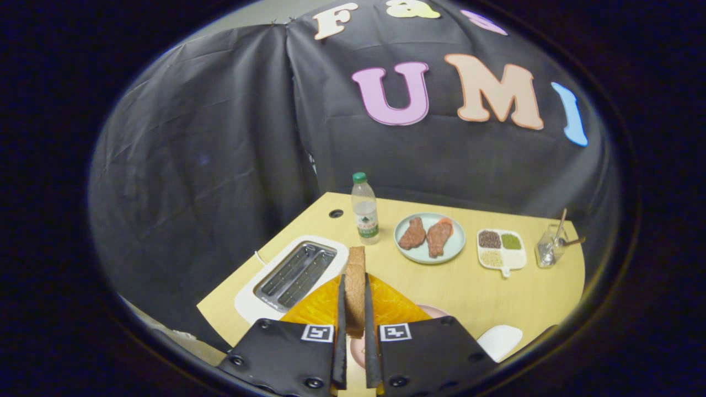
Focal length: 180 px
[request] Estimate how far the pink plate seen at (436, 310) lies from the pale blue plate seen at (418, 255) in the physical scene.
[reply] Estimated: 199 millimetres.
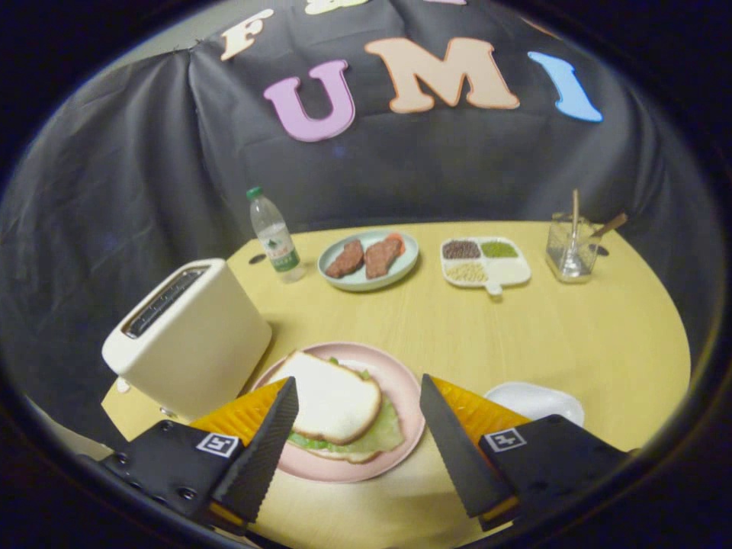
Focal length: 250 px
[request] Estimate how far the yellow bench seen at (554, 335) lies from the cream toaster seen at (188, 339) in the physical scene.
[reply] Estimated: 467 millimetres.
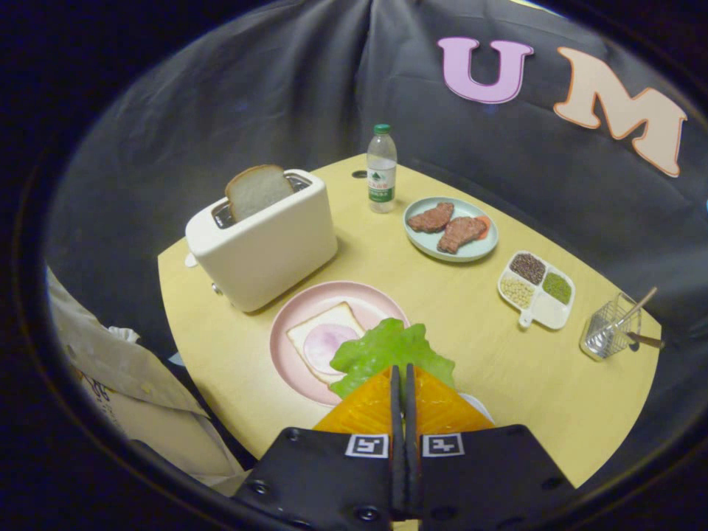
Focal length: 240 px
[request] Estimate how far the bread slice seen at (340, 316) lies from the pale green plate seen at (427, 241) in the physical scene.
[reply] Estimated: 245 millimetres.
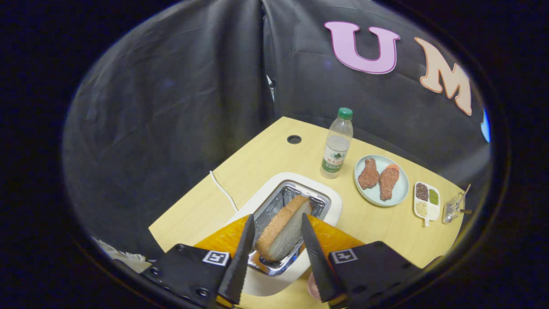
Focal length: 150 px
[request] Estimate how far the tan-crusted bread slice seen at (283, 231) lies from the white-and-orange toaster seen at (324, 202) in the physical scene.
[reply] Estimated: 91 millimetres.
